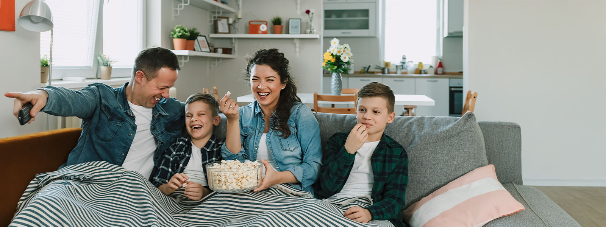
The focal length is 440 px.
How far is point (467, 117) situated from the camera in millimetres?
1857

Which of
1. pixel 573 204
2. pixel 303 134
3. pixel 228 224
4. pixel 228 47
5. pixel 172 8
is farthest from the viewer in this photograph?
pixel 228 47

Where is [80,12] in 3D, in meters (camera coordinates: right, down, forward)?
(-1.48, -0.67, 2.93)

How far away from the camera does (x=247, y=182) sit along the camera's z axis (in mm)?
1460

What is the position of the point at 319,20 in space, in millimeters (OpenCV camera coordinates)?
(191, -1058, 4988)

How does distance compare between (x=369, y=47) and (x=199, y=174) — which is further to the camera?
(x=369, y=47)

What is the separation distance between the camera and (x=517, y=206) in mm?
1504

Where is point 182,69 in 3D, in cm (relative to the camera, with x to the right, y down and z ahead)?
(-119, -43, 434)

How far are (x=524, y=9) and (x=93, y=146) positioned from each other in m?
3.48

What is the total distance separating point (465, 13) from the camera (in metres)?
3.90

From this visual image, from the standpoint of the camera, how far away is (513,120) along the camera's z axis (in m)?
3.88

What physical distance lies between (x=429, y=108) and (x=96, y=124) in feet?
17.2

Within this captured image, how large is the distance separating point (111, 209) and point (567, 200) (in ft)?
10.8

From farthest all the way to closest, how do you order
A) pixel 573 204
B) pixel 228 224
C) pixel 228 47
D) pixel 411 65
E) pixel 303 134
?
1. pixel 411 65
2. pixel 228 47
3. pixel 573 204
4. pixel 303 134
5. pixel 228 224

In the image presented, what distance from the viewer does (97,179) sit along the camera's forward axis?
1665 mm

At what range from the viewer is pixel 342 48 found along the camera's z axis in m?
4.13

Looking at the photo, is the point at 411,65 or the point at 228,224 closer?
the point at 228,224

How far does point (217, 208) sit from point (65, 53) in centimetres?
186

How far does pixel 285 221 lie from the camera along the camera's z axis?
4.66 ft

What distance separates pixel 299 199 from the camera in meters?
1.63

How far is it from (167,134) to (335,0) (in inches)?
204

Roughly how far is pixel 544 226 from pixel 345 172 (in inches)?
27.0
